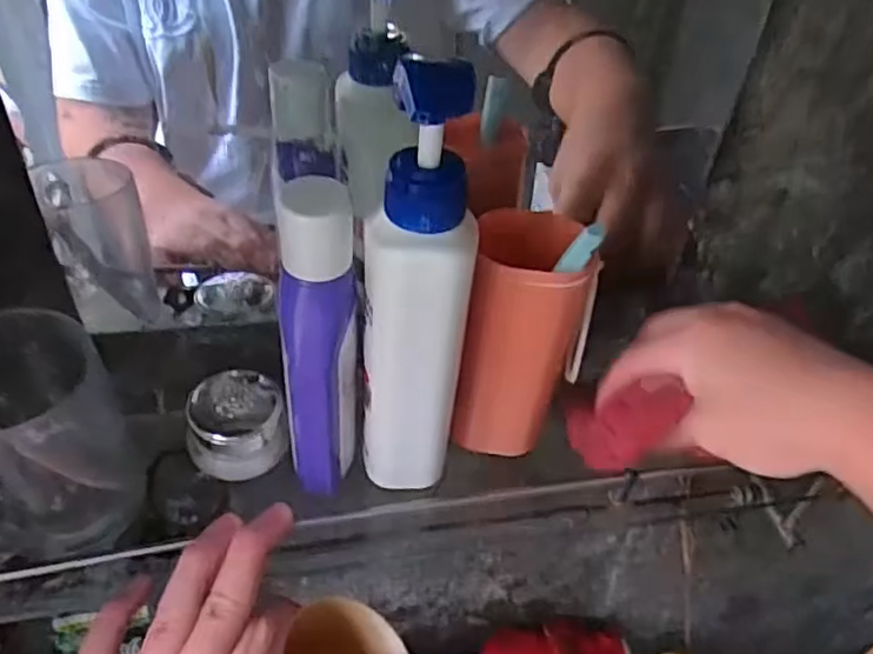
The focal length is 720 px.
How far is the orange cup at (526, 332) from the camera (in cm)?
41.0
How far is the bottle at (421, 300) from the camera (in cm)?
34.2
